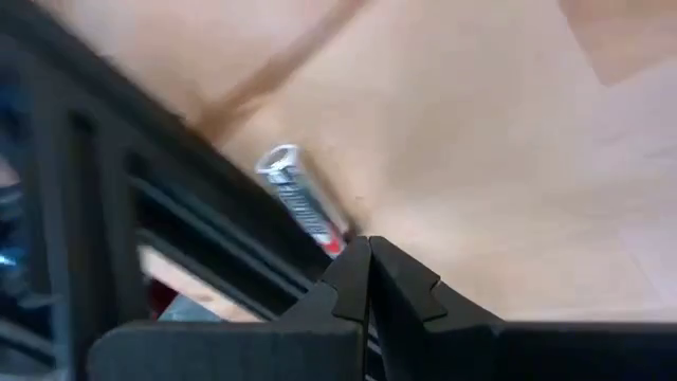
| the silvery battery located at (299, 198) depth | 11.3 cm |
| measured depth of pixel (607, 64) | 6.4 cm |
| pixel (158, 195) vs pixel (574, 57) depth delta | 5.4 cm |
| farther target (pixel (637, 119), pixel (453, 160)) | Pixel (453, 160) |
| sensor-to-pixel (316, 202) distance | 11.5 cm |
